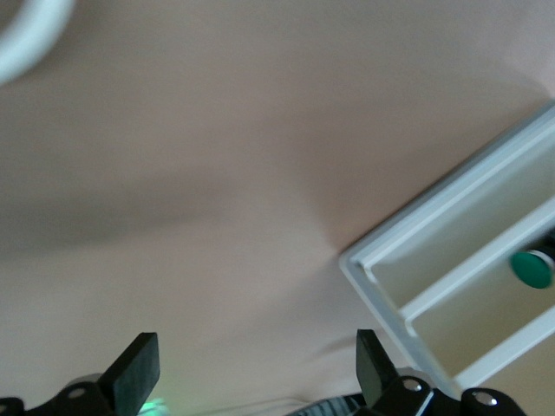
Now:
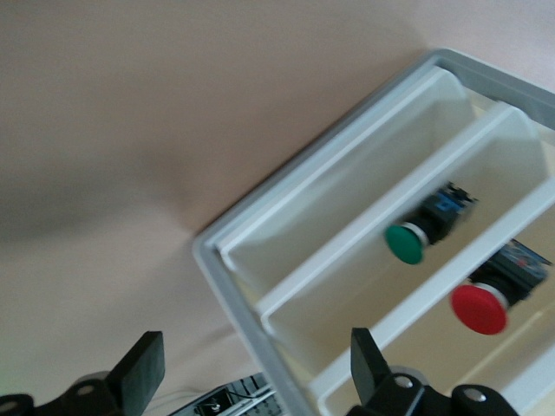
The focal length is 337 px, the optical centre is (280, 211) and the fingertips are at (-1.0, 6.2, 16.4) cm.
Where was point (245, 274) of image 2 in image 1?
[383, 287]
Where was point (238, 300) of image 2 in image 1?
[384, 306]
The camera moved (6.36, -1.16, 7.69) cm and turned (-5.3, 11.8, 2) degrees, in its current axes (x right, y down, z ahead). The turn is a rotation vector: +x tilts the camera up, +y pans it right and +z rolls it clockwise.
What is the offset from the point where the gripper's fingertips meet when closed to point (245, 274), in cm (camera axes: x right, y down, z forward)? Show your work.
Match in image 1: (383, 287)
Lens distortion: small
Corrected for the turn = (383, 287) rotated by (5.3, -11.8, -2) degrees = (311, 250)
Disparity in x = 311 - 245 = 66 px
Pixels from centre = 311 - 280 = 31 px
Depth = (focal length · move right - pixels from centre · move ahead) / disparity = (337 · 6.36 - 31 · 7.69) / 66 = (2143.32 - 238.39) / 66 = 1904.93 / 66 = 28.9 cm
Right of the camera = (x - centre x) · depth / focal length = (245 - 280) · 28.9 / 337 = -3.0 cm
Down from the camera = (y - centre y) · depth / focal length = (274 - 211) · 28.9 / 337 = 5.4 cm
Offset = (right, down, depth) - fingertips = (-3.0, 5.4, 28.9) - (-1.0, 6.2, 16.4) = (-2.0, -0.8, 12.5) cm
Between the fingers? no
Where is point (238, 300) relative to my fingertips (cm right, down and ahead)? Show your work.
Match in image 1: (384, 306)
Lens distortion: small
Corrected for the turn = (384, 306) rotated by (5.3, -11.8, -2) degrees = (313, 268)
Disparity in x = 313 - 238 = 75 px
Pixels from centre = 313 - 280 = 33 px
Depth = (focal length · move right - pixels from centre · move ahead) / disparity = (337 · 6.36 - 33 · 7.69) / 75 = (2143.32 - 253.77) / 75 = 1889.55 / 75 = 25.2 cm
Right of the camera = (x - centre x) · depth / focal length = (238 - 280) · 25.2 / 337 = -3.1 cm
Down from the camera = (y - centre y) · depth / focal length = (300 - 211) · 25.2 / 337 = 6.7 cm
Offset = (right, down, depth) - fingertips = (-3.1, 6.7, 25.2) - (-1.0, 6.2, 16.4) = (-2.1, 0.5, 8.8) cm
Between the fingers? no
